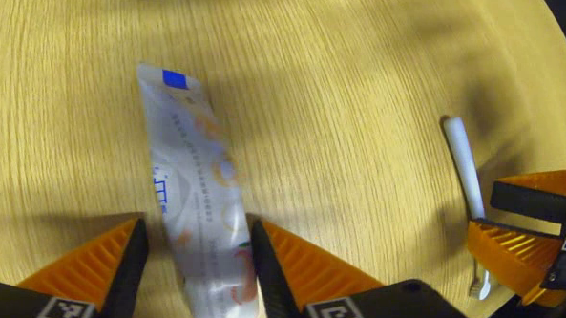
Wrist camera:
- Looking at this photo, would you say the spot at pixel [270, 231] is nearer to the camera than the spot at pixel [408, 74]?
- Yes.
- Measure the spot at pixel [440, 171] to the spot at pixel [408, 74], straight line. In mm, please.
- 77 mm.
- Of the spot at pixel [377, 58] and the spot at pixel [446, 2], which has the smaller depth?
- The spot at pixel [377, 58].
- Camera distance of the spot at pixel [52, 243], in mm?
- 123 mm.
- Is the spot at pixel [440, 171] out past 100 mm from the camera?
- Yes.
- How far do you reckon the spot at pixel [270, 231] is from the spot at pixel [377, 58], in mm?
- 135 mm.
- how far away is the spot at pixel [430, 97] from the camera in this shot
In mm, please.
- 196 mm.
- Based on this photo, what's the distance between the spot at pixel [52, 243] and the spot at pixel [446, 2], in mm?
- 354 mm.
